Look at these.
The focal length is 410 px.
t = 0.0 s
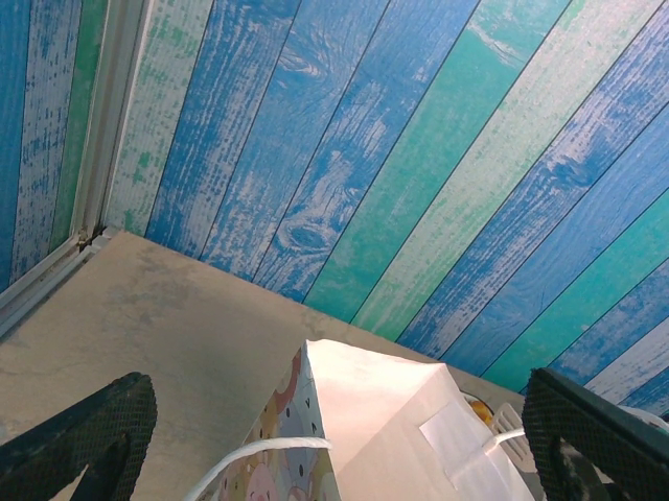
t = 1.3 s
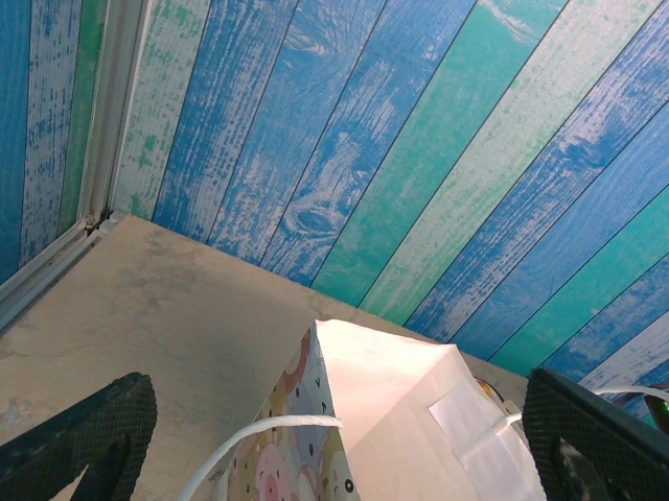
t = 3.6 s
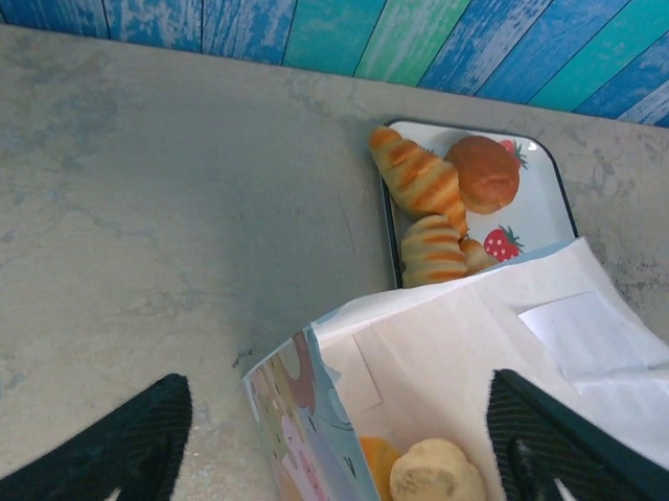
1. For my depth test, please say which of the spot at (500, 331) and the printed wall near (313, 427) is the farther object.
the spot at (500, 331)
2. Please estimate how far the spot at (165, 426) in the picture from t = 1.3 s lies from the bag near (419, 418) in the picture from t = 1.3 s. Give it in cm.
27.1 cm
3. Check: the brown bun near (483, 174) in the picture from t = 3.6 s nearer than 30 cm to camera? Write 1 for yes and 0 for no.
0
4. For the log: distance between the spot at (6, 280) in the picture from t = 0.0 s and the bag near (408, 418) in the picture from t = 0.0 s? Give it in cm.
51.6 cm
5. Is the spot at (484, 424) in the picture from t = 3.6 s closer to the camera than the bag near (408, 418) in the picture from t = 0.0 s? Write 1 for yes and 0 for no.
1
